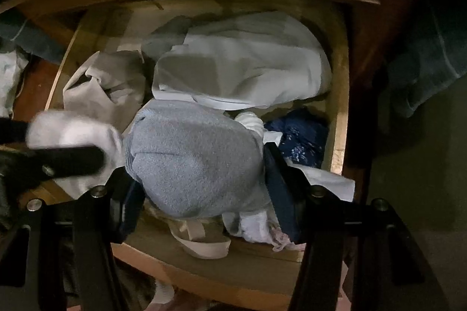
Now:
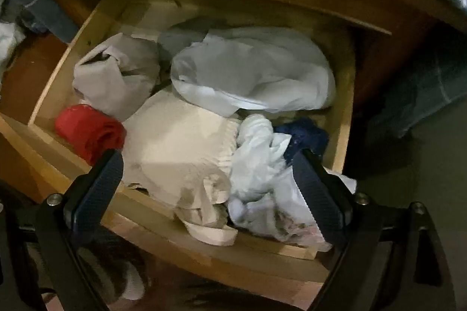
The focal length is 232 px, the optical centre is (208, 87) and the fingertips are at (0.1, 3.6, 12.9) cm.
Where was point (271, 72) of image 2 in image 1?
[255, 65]
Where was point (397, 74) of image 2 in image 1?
[395, 46]
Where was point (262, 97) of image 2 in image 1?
[246, 94]
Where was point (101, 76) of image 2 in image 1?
[86, 98]
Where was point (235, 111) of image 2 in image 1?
[221, 114]
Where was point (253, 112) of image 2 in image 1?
[241, 111]
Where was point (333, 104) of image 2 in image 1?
[330, 89]
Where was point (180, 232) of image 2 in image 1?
[171, 250]
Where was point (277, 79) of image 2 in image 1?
[261, 72]
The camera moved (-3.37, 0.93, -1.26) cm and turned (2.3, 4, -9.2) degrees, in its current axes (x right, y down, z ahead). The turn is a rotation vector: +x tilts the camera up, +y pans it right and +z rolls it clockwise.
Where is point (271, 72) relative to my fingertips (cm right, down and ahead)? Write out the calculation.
In image 1: (255, 65)
Lens distortion: small
Corrected for the turn = (255, 65) rotated by (-2.3, -4, 9.2) degrees = (240, 81)
Shift in x = 240 - 271 = -31 px
Pixels from centre = 240 - 208 = 32 px
Depth = (focal length × move right - pixels from centre × move ahead) / shift = (232 × (-3.37) - 32 × (-1.26)) / (-31) = (-781.84 - (-40.32)) / (-31) = -741.52 / (-31) = 23.9 cm
Right of the camera = (x - centre x) × depth / focal length = (271 - 208) × 23.9 / 232 = 6.5 cm
Down from the camera = (y - centre y) × depth / focal length = (72 - 87) × 23.9 / 232 = -1.5 cm
From the fingertips = (right, down, depth) - fingertips = (6.5, -1.5, 23.9) - (0.1, 3.6, 12.9) = (6.4, -5.1, 11.0) cm
Between the fingers? no
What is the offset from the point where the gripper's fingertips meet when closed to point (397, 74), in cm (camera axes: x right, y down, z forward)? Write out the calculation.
In image 1: (395, 46)
Lens distortion: too large to triangulate
Depth ≈ 17.2 cm
Right of the camera ≈ 18.7 cm
Down from the camera ≈ -1.3 cm
From the fingertips = (right, down, depth) - fingertips = (18.7, -1.3, 17.2) - (0.1, 3.6, 12.9) = (18.6, -4.9, 4.3) cm
Between the fingers? no
